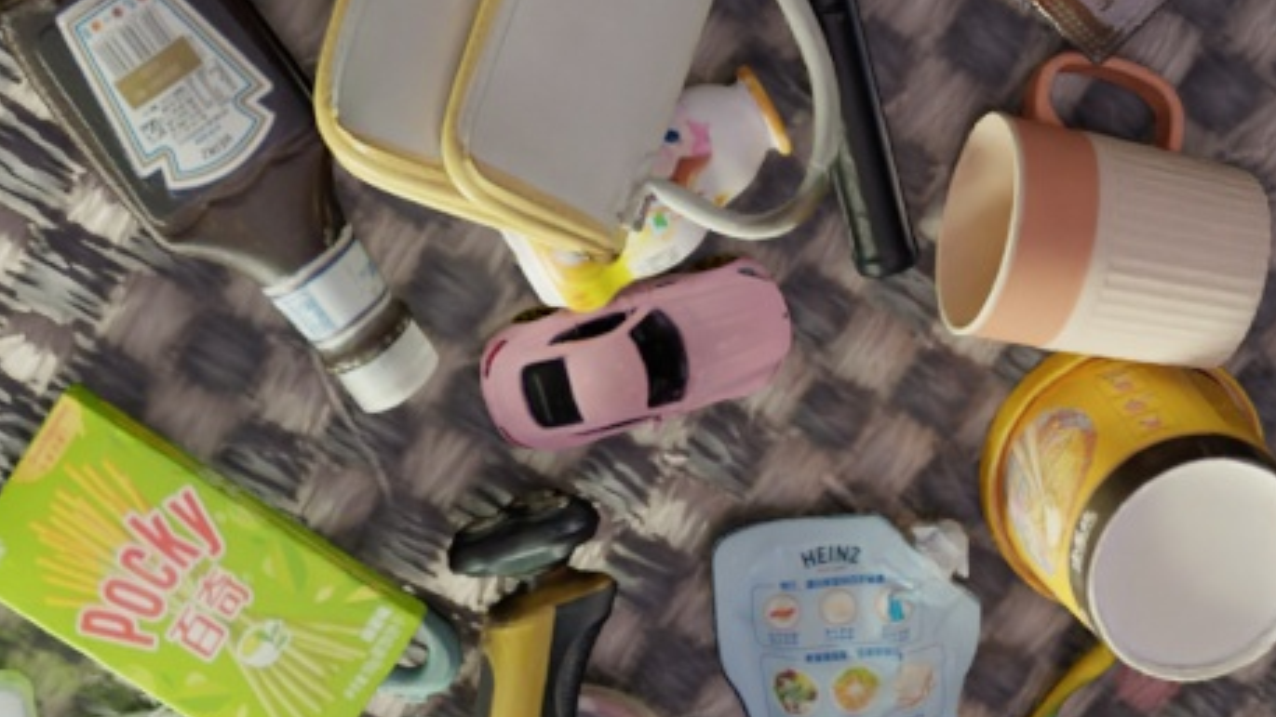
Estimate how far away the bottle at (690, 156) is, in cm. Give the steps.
Edges: (538, 299), (775, 102)
Actual size ≈ 11.3 cm
Size in pixels = sqrt((775 - 538)^2 + (299 - 102)^2) = 308 px
Focal length ≈ 2560 px
Depth = focal length * actual size / size in pixels = 2560 * 11.3 / 308 = 93.9 cm
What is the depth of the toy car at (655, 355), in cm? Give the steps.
Edges: (483, 401), (789, 310)
Actual size ≈ 12.2 cm
Size in pixels = sqrt((789 - 483)^2 + (401 - 310)^2) = 319 px
Depth = focal length * actual size / size in pixels = 2560 * 12.2 / 319 = 97.9 cm
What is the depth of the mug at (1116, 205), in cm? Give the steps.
Edges: (937, 226), (1272, 226)
Actual size ≈ 12.8 cm
Size in pixels = 1272 - 937 = 335 px
Depth = focal length * actual size / size in pixels = 2560 * 12.8 / 335 = 97.8 cm
